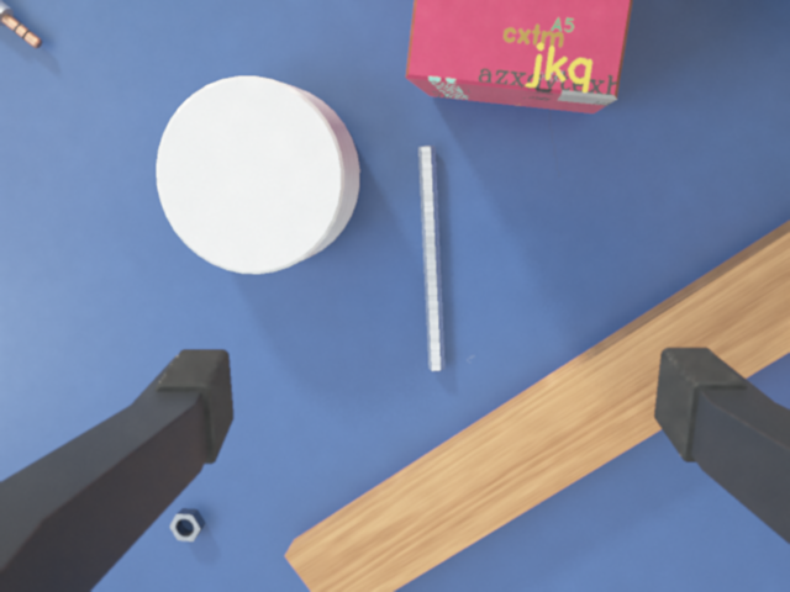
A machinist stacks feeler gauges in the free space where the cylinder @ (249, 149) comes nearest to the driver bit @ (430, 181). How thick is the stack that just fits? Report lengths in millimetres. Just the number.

19

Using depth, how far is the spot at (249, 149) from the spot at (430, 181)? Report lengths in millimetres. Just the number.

54

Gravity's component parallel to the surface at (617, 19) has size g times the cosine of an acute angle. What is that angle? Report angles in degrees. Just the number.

90

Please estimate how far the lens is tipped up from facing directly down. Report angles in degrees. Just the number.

13

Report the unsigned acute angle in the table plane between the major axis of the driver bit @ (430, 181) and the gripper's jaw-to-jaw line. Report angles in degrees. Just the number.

87

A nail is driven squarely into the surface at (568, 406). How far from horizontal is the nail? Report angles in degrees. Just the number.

90

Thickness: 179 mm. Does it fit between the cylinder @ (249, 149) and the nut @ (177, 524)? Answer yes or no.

No.

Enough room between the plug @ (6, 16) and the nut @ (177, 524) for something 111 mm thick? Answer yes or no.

Yes.

